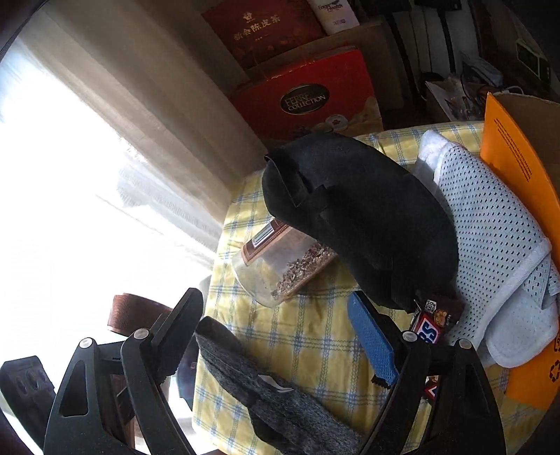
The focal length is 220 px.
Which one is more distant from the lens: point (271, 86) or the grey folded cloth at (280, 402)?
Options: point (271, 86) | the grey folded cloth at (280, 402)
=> point (271, 86)
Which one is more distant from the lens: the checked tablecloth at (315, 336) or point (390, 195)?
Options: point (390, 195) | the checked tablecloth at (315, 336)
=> the checked tablecloth at (315, 336)
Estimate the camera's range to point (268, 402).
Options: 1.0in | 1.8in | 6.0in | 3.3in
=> 6.0in
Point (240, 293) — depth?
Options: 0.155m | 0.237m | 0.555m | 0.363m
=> 0.237m
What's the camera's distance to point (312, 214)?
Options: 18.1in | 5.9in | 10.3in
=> 5.9in
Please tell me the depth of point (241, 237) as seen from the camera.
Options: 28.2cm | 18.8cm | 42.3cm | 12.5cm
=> 28.2cm
